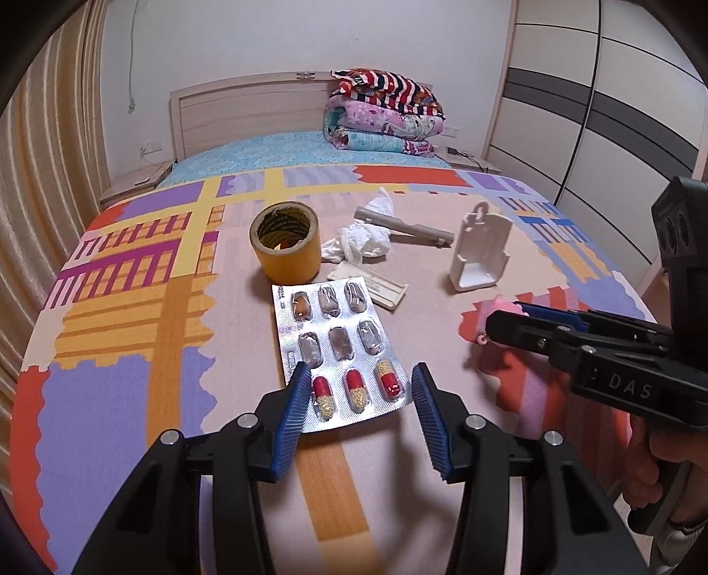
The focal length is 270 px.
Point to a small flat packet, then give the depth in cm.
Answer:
(383,290), 19.9 cm

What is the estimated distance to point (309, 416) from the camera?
4.39 inches

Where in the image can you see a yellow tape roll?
[285,247]

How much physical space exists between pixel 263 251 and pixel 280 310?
0.04 meters

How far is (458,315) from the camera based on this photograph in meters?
0.19

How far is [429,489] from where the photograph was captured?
111mm

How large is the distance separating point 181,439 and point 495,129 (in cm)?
255.9

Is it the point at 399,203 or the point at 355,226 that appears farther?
the point at 399,203

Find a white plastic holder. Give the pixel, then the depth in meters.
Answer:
(479, 254), 0.210 meters

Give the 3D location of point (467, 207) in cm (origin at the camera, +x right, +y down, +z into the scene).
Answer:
(13.8, -12.4, 32.0)

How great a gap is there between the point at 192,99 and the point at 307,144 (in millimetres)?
885

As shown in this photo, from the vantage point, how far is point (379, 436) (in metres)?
0.13

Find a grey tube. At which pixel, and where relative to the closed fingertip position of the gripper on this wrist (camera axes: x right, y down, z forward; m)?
(405, 227), offset (0.040, -0.103, 0.105)

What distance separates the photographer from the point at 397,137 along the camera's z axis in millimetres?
1329

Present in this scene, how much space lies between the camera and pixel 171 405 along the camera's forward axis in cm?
12.2

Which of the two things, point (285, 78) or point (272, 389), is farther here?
point (285, 78)

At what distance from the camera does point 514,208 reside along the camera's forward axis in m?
0.35

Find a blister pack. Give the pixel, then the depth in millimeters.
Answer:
(338, 349), 134 millimeters

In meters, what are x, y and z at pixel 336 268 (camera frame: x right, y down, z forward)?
(-0.020, -0.027, 0.210)

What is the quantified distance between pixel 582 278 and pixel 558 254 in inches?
1.82

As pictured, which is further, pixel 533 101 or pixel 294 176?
pixel 533 101

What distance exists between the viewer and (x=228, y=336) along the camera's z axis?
0.16m
